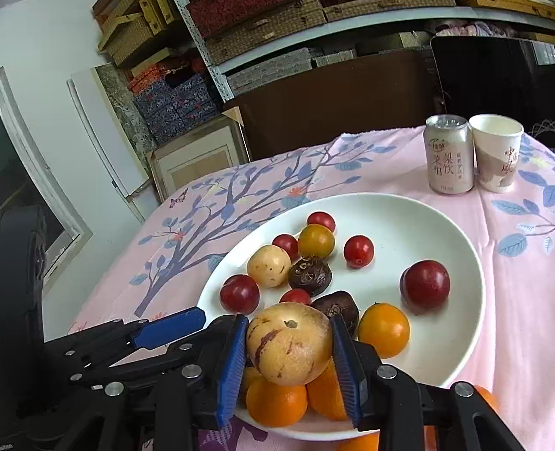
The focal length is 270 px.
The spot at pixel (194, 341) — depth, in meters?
0.128
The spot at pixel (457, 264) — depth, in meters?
0.180
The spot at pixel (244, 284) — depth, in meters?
0.237
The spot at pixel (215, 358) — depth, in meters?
0.085
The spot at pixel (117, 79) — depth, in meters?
1.215
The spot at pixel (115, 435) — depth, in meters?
0.042
